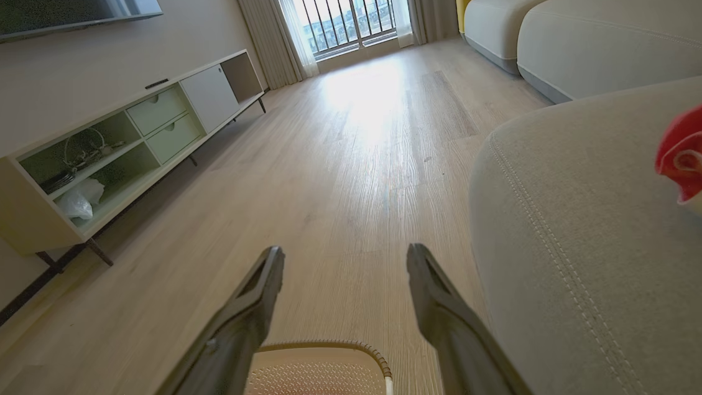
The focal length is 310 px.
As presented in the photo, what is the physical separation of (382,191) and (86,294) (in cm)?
113.4

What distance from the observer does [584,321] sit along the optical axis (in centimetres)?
21.9

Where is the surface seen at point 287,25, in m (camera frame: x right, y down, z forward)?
(-0.642, -1.740, 3.126)

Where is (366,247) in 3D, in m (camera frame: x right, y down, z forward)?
(0.042, 0.137, 0.841)

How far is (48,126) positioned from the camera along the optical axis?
126.8cm

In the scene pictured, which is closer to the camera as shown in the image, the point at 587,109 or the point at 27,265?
the point at 587,109

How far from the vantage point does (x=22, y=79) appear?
1197 mm

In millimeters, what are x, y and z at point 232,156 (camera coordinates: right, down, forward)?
(-725, -250, 1882)

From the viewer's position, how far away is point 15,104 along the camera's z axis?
1.157 metres

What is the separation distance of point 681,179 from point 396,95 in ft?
6.009

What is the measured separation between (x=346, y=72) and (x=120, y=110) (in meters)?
2.118

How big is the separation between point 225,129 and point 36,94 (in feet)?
4.449

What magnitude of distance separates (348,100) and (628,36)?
1627 millimetres

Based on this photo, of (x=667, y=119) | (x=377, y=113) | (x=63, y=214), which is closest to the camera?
(x=667, y=119)

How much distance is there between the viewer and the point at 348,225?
95.0 centimetres

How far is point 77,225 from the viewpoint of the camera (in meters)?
1.121

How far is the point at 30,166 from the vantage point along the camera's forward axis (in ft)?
3.606

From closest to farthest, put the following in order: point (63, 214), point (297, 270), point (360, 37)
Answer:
point (297, 270) → point (63, 214) → point (360, 37)

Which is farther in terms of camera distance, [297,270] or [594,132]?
[297,270]

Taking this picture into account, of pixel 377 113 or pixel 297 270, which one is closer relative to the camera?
pixel 297 270

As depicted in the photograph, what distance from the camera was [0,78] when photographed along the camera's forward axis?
3.680 ft

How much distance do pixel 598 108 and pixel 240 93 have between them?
7.437 ft

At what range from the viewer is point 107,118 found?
1245mm
